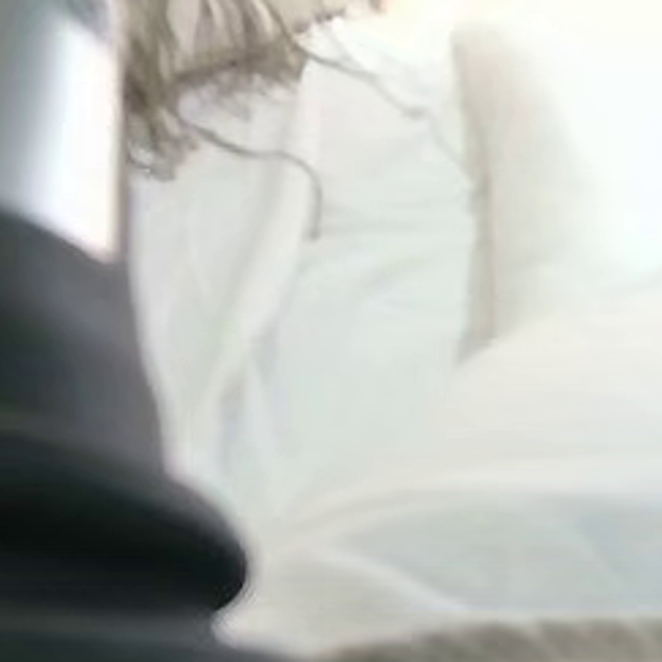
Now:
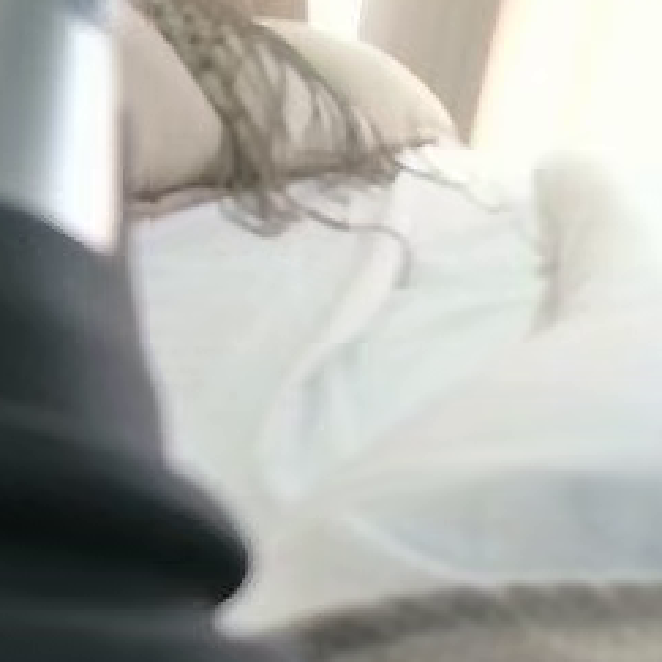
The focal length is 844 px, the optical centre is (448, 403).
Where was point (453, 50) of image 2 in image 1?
out of view
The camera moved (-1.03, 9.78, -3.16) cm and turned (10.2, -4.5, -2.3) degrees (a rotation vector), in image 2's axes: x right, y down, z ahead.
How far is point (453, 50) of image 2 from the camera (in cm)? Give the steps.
In image 1: out of view, so can't triangulate
Depth ≈ 308.7 cm
